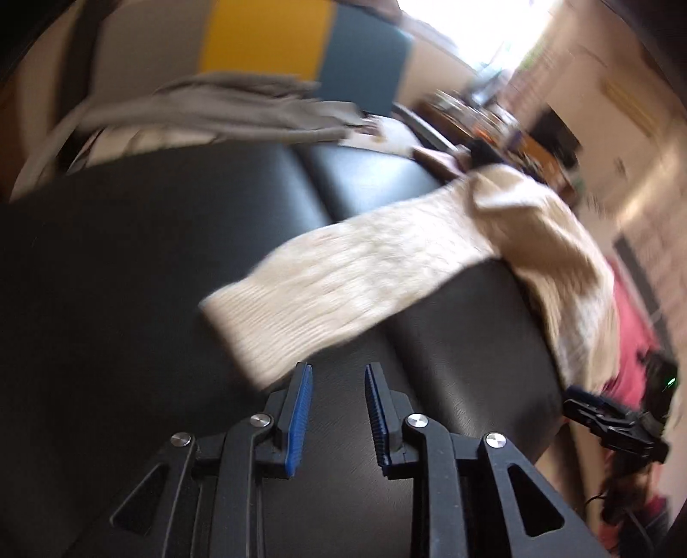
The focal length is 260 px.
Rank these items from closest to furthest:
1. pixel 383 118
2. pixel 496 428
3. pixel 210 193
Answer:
pixel 496 428, pixel 210 193, pixel 383 118

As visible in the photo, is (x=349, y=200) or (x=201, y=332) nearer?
(x=201, y=332)

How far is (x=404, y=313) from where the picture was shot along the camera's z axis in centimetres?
23.9

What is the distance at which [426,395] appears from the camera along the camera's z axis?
0.200m

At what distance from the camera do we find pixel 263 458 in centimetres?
6.4

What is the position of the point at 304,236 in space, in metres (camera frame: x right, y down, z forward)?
(-0.030, -0.055, 0.227)

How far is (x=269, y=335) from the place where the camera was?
178mm

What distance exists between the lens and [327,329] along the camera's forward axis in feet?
0.635

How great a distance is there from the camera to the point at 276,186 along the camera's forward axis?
0.283 metres

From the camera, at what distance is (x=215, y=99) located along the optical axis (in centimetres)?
47.0

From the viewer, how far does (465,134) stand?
39.16 inches

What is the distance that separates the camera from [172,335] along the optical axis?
0.529 feet

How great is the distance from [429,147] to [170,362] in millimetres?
978

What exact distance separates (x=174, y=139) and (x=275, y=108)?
29.2 centimetres

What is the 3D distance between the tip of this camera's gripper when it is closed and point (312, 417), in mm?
60

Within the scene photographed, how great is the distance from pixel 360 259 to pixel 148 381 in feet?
0.652

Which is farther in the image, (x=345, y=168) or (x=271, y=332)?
(x=345, y=168)

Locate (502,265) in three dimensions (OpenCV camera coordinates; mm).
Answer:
(254, -52, 352)

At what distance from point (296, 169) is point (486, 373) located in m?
0.331

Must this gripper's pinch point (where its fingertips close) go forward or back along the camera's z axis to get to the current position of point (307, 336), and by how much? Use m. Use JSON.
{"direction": "forward", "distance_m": 0.056}

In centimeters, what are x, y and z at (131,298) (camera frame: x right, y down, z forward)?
(-16.5, 0.0, 16.3)

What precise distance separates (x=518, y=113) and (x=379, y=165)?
5.311 feet

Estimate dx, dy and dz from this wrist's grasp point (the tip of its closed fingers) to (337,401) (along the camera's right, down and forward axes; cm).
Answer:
(-0.1, 3.8, 4.7)

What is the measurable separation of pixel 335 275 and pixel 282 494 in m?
0.170

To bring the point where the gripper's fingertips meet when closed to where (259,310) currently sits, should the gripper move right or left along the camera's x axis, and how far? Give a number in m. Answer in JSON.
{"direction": "left", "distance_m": 0.057}

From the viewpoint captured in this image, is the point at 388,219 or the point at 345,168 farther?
the point at 345,168

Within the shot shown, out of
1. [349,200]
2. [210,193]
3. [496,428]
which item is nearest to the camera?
[496,428]
